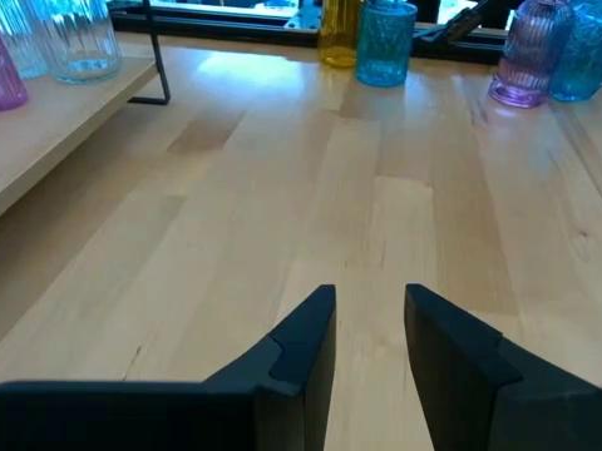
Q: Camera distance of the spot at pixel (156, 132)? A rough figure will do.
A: Depth: 0.40 metres.
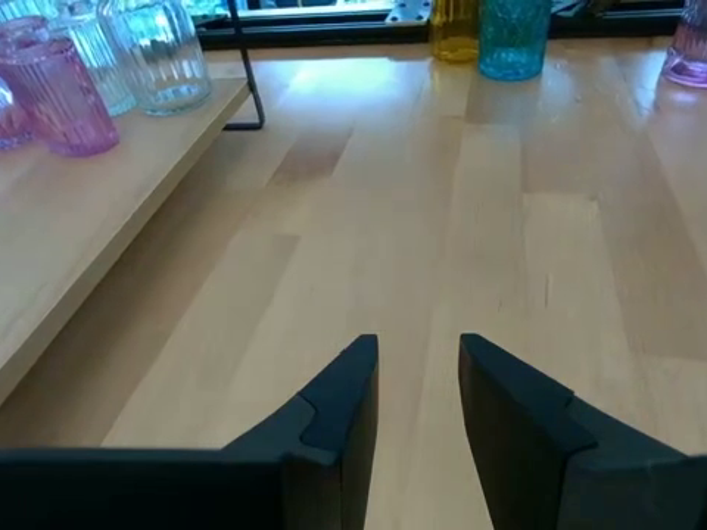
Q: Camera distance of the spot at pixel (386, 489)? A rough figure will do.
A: Depth: 0.19 metres.
